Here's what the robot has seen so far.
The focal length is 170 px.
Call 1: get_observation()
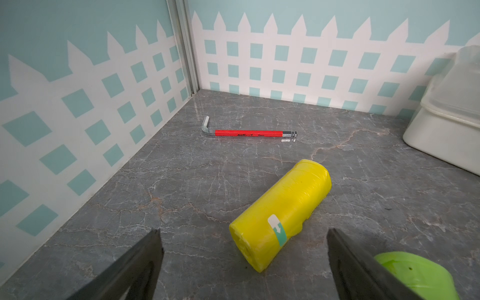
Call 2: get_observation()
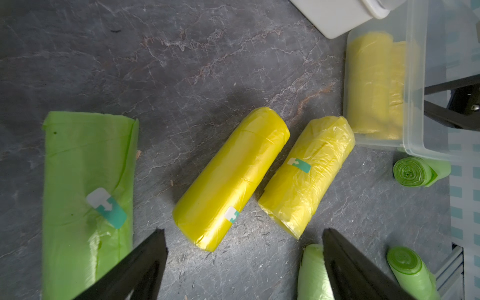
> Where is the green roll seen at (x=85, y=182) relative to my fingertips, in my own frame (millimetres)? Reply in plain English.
Move 97 millimeters left, 22 millimeters up and 22 millimeters forward.
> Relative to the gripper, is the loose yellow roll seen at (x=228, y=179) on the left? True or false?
true
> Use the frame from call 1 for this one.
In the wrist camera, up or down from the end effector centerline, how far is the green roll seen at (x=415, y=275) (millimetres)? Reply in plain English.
Move 56 millimeters down.
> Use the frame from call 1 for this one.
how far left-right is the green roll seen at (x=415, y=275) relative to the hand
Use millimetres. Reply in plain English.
136 millimeters right or so.
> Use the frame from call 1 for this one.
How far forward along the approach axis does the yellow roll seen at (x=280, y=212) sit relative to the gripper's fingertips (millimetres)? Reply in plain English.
It's 60 millimeters.
